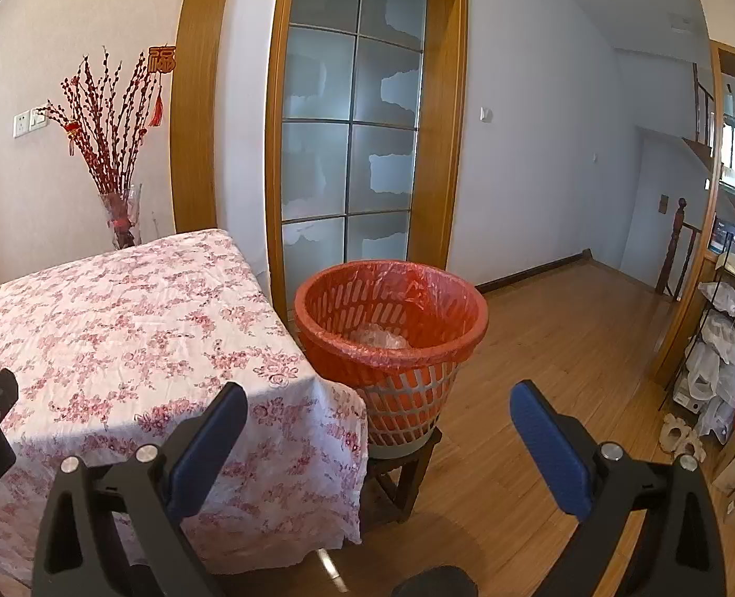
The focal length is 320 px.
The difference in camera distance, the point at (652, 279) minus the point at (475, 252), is 109 cm.
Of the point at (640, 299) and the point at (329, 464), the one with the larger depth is the point at (640, 299).
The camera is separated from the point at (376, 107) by 153 cm.
